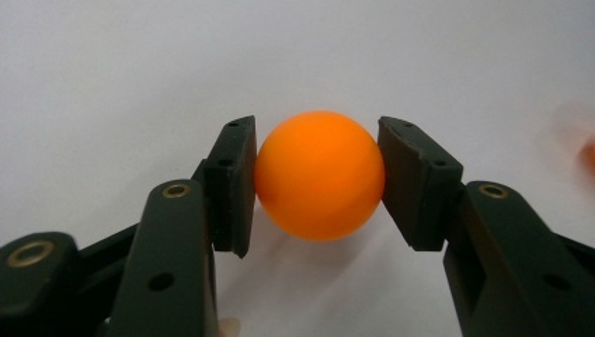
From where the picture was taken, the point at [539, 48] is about 18.6 cm away.
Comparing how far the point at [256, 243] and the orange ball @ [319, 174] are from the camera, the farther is the point at [256, 243].
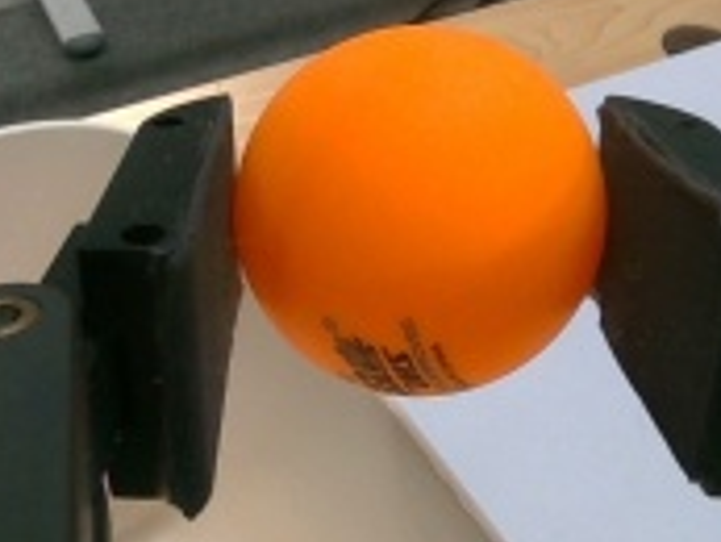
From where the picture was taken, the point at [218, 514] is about 26.4 cm away.
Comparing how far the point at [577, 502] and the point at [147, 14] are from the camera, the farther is the point at [147, 14].
